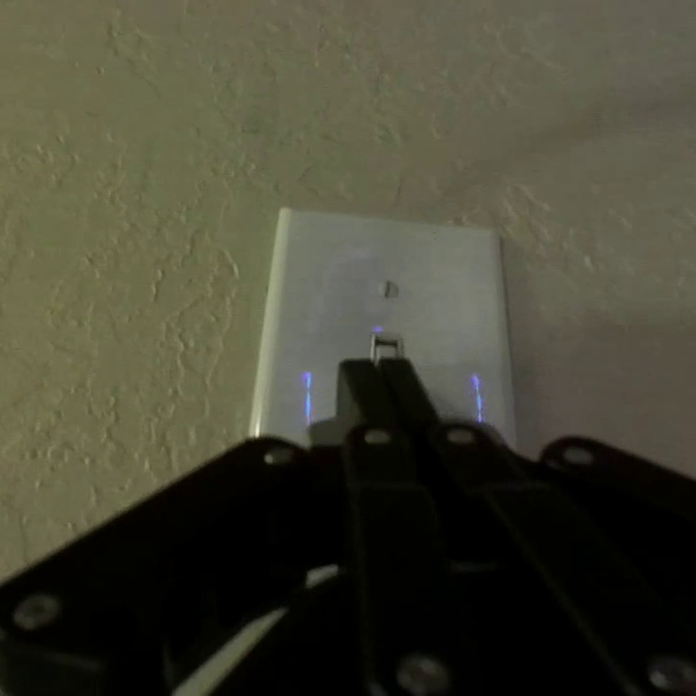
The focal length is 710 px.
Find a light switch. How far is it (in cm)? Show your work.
Location: (440, 280)
Opposite edges: (263, 321), (509, 345)
Size in pixels = √((509 − 263)² + (345 − 321)²) = 247 px
True size ≈ 8.1 cm
Distance from the camera = focal length × true size ÷ size in pixels = 710 × 8.1 ÷ 247 = 23.3 cm
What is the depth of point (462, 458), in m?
0.121
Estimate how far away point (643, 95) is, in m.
0.296
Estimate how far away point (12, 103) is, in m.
0.289
